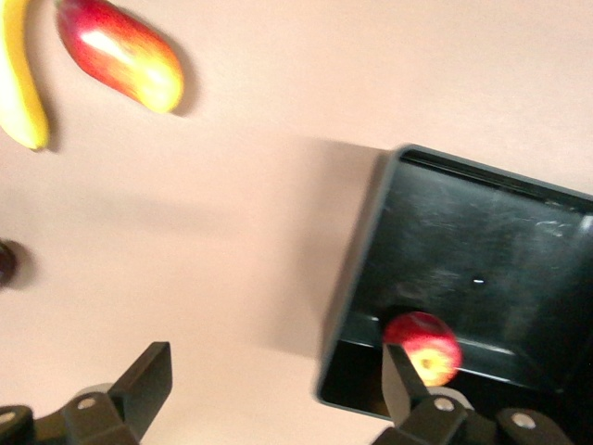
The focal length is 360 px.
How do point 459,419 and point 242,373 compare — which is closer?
point 459,419

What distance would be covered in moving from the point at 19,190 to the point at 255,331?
305mm

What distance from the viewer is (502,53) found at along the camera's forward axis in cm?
33.5

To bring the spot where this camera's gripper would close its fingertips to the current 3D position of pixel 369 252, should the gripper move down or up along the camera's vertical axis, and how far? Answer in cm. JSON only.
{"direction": "up", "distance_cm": 3.4}

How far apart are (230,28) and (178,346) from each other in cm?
35.7

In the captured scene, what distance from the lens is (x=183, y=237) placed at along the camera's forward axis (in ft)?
1.30

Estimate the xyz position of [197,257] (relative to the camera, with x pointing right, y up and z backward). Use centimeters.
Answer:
(-11.4, -3.5, -40.3)

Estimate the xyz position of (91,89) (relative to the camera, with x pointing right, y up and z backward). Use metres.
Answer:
(-0.211, 0.139, -0.361)

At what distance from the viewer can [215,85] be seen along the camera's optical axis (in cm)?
35.4

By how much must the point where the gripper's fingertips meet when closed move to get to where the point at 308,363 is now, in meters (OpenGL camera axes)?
(0.021, -0.104, -0.269)

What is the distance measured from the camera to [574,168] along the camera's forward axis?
360 mm

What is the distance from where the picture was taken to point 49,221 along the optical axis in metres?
0.40

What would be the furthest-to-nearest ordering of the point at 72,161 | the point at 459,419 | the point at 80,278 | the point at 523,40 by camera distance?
the point at 80,278 → the point at 72,161 → the point at 523,40 → the point at 459,419

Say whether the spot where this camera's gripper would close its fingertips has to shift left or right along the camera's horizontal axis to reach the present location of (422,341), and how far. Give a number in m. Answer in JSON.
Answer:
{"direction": "right", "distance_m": 0.129}

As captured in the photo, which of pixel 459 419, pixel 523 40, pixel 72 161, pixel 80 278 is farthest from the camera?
pixel 80 278

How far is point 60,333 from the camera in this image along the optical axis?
0.44 metres

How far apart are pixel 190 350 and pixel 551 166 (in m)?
0.45

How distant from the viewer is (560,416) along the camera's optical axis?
404 millimetres

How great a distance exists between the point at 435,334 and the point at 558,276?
0.16 meters

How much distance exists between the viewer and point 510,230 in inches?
14.87

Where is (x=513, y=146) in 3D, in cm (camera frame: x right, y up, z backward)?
(21.5, 8.0, -35.7)

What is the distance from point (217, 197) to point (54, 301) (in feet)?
0.80

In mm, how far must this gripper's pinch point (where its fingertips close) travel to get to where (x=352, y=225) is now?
239

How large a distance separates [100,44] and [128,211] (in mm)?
167

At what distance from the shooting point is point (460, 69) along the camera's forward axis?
1.115ft

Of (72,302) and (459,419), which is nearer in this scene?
(459,419)

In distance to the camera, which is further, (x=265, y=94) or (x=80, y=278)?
(x=80, y=278)
